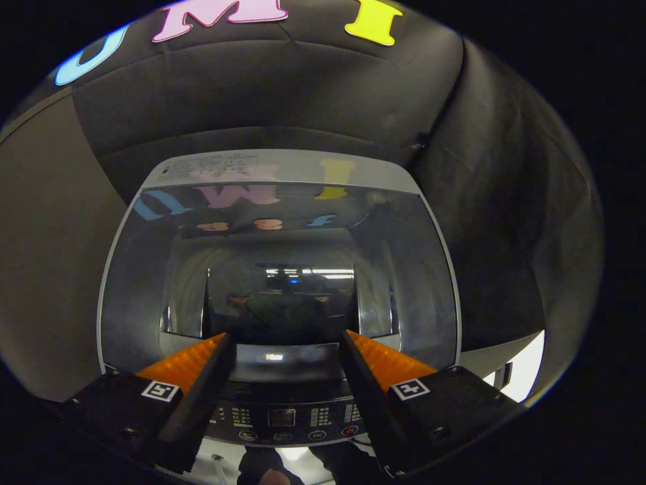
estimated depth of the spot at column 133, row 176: 51.8 cm
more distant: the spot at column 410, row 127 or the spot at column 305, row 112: The spot at column 410, row 127
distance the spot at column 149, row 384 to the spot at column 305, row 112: 70.0 cm
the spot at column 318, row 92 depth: 48.3 cm
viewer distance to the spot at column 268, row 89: 44.4 cm
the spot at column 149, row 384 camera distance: 5.0 cm
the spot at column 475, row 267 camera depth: 61.2 cm
